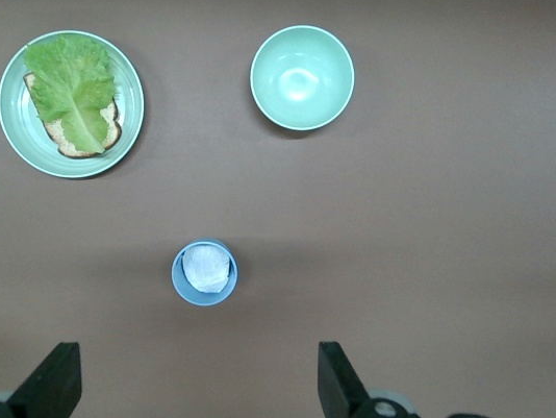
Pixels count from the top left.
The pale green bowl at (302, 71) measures 136mm across.
